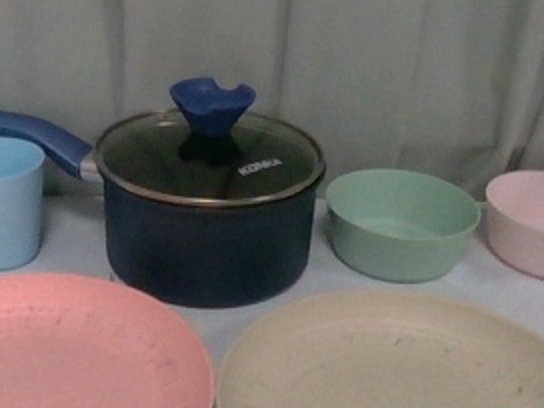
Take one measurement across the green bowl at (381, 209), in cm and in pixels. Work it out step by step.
Physical size ≈ 11.2 cm
Edges: (329, 225), (477, 225)
Size in pixels = 477 - 329 = 148 px
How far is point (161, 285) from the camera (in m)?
0.578
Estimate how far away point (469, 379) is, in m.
0.497
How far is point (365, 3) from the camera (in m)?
0.598
